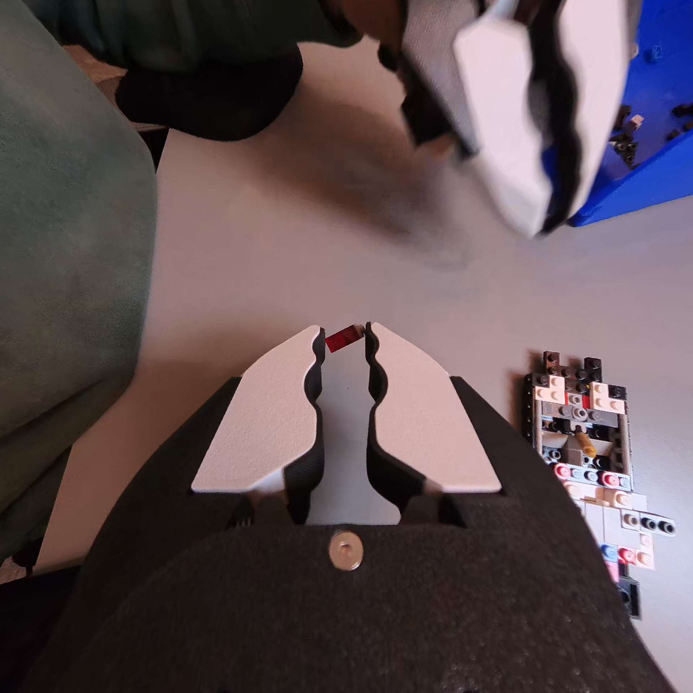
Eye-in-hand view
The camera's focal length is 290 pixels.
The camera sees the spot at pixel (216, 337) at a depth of 20.1cm.
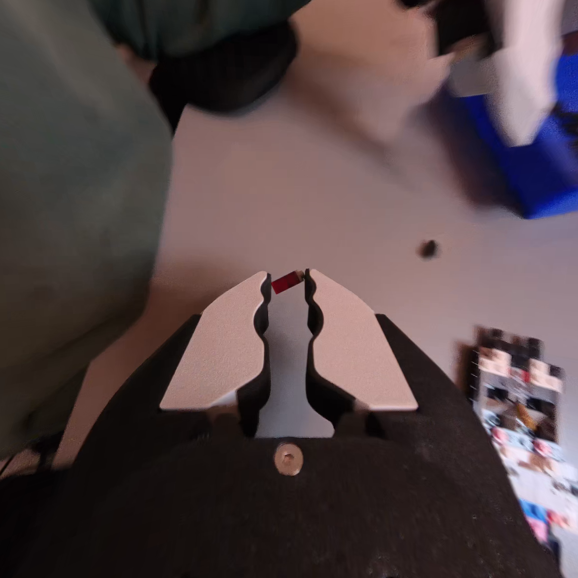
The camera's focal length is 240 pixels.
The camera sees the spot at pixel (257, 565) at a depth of 3.7cm.
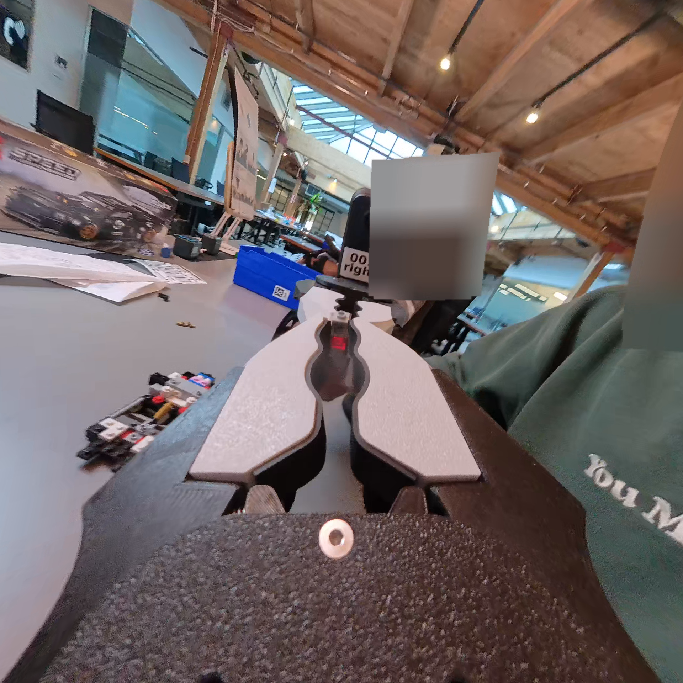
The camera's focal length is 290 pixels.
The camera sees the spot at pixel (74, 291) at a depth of 37.4cm.
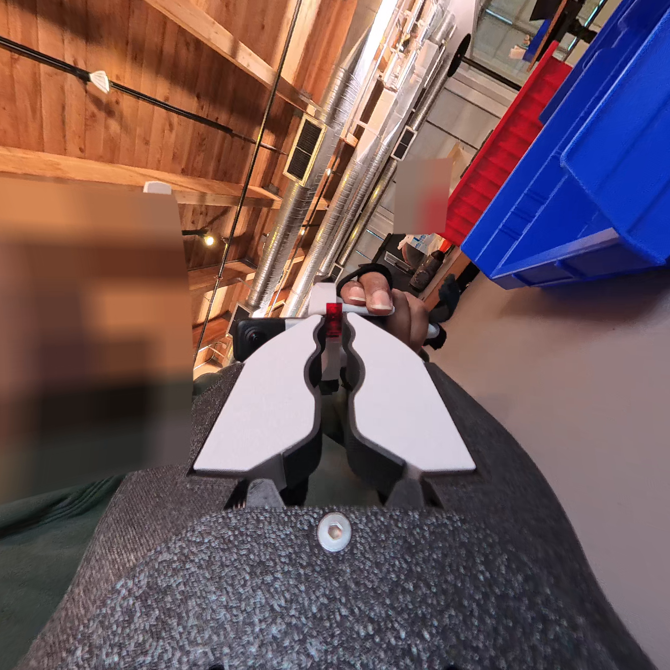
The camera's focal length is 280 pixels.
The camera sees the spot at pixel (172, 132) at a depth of 263.1cm.
